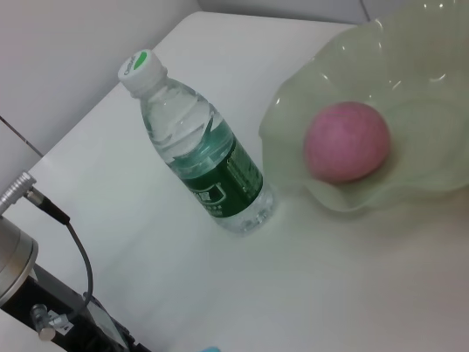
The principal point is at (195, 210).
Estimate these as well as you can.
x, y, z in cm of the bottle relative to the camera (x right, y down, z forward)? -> -0.5, -6.0, 39.8
